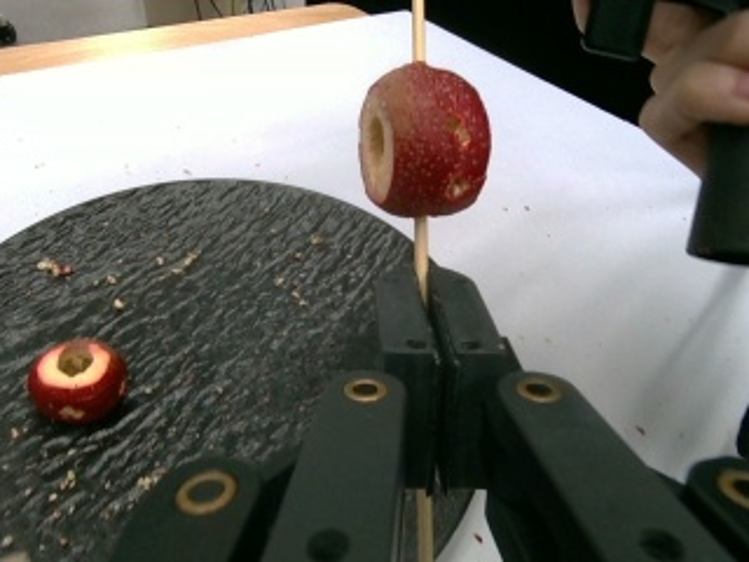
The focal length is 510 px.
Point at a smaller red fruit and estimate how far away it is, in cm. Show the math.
Location: (76, 380)
Edge pixels: (78, 340), (78, 422)
Size in pixels = 422 − 340 = 82 px
Real size ≈ 2.8 cm
Depth = focal length × real size / size in pixels = 510 × 2.8 / 82 = 17.4 cm
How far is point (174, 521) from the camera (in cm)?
5.3
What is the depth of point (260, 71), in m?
0.407
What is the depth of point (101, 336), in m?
0.198
